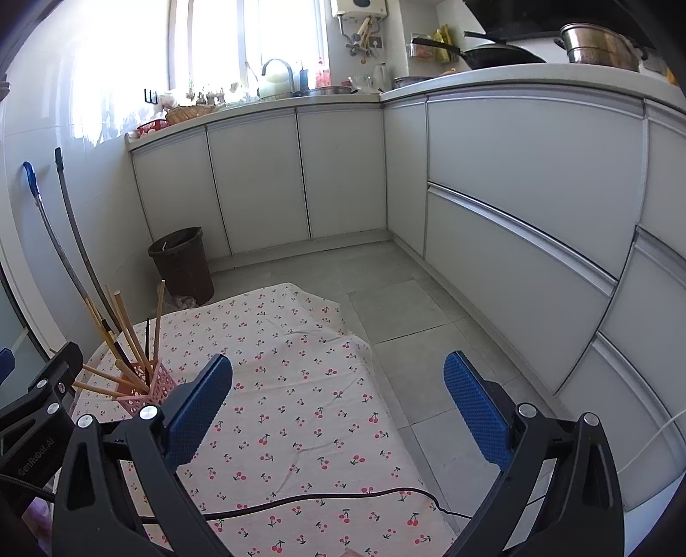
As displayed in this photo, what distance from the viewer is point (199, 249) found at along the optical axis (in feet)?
3.23

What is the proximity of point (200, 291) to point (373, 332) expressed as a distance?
28.93 inches

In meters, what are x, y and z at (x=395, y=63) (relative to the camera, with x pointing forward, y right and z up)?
(1.190, 0.358, 1.372)

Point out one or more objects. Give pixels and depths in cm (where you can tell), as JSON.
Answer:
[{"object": "black cable", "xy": [321, 495]}, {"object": "cloth", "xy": [300, 407], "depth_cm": 34.9}]

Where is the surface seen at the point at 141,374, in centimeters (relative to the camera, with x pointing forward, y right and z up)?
(30.0, -29.9, -13.8)

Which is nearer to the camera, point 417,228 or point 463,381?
point 463,381

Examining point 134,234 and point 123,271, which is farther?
point 134,234

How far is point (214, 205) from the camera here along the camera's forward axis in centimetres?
109.6

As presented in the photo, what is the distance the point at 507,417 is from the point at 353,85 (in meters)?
1.67

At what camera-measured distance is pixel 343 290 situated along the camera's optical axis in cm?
107.4

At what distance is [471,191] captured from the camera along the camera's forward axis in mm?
661

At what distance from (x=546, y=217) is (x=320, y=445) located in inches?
23.65

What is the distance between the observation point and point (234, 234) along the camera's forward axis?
1197 millimetres

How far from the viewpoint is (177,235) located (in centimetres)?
105.8

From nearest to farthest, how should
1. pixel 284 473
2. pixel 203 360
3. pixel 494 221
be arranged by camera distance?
pixel 284 473 < pixel 203 360 < pixel 494 221

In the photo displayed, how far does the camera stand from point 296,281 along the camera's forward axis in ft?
3.81

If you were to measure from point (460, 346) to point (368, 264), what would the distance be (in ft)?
2.02

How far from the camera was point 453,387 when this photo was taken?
101 millimetres
